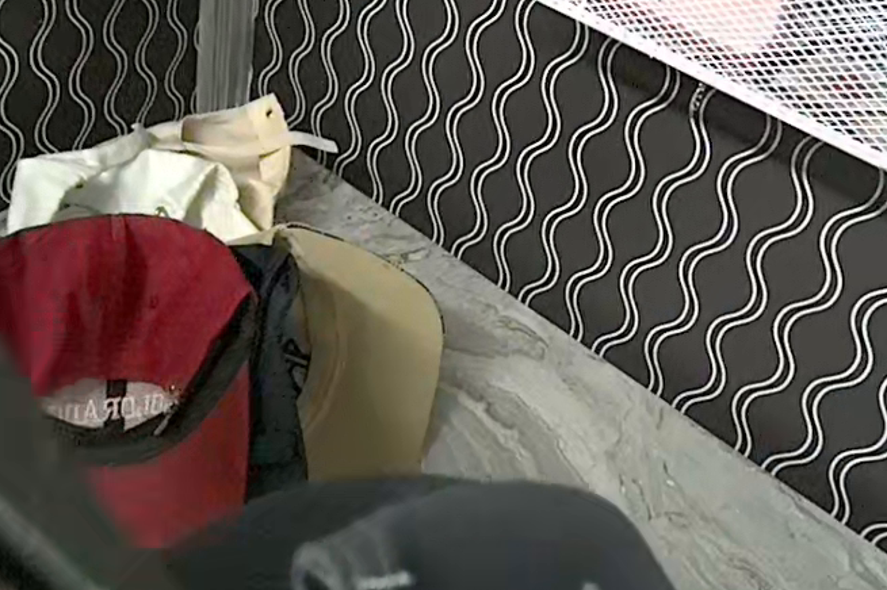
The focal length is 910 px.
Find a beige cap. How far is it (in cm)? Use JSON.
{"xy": [371, 315], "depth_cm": 67.5}
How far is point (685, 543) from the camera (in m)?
0.655
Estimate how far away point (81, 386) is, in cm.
60.2
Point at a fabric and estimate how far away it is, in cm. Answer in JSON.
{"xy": [199, 169], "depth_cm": 75.1}
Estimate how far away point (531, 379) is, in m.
0.761
